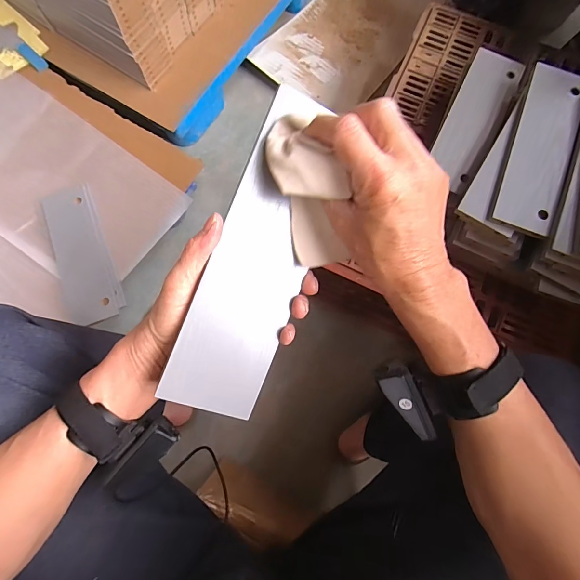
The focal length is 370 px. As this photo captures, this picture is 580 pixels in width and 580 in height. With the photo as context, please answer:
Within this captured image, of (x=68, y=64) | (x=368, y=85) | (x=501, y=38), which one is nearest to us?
(x=501, y=38)

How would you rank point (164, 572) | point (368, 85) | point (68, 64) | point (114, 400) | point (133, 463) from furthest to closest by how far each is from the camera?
point (368, 85)
point (68, 64)
point (164, 572)
point (133, 463)
point (114, 400)

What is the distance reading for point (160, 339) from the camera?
12.11 inches

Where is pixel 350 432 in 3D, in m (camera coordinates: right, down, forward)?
(0.121, 0.283, 0.733)

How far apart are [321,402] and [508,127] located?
599 millimetres

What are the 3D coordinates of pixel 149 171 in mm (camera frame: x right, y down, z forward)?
(-278, -234, 729)

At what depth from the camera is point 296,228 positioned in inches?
12.21

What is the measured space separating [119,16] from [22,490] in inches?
27.67

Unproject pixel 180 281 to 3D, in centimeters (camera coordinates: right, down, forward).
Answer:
(-8.7, -0.7, 29.2)

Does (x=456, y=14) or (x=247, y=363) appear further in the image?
(x=456, y=14)

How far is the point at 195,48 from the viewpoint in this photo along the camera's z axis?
812mm

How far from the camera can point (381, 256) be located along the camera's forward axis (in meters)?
0.262

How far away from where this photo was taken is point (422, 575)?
353 millimetres

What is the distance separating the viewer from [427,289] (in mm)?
265

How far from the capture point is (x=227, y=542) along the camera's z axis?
45.2 cm

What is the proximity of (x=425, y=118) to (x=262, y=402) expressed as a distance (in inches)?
24.67

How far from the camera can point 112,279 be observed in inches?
26.32

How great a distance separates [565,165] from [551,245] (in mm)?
119

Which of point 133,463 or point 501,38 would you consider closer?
point 133,463

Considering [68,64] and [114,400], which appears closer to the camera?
[114,400]

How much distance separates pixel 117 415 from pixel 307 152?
0.263 m

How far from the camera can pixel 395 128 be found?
0.241m

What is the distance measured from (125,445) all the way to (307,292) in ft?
0.680
